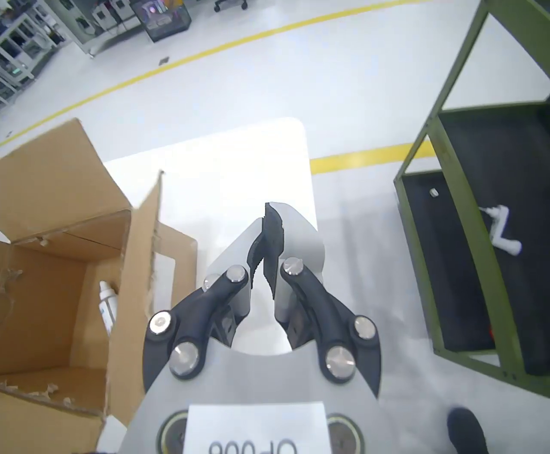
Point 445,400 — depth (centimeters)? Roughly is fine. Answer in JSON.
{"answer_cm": 64}
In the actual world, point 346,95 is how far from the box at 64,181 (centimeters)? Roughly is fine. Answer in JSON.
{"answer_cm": 145}
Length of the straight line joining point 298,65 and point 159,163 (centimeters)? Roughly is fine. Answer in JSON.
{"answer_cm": 145}
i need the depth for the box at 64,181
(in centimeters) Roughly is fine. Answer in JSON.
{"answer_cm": 26}
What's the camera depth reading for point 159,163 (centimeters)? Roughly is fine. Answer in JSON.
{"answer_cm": 53}
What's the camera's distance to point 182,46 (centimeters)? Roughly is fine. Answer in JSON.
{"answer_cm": 198}
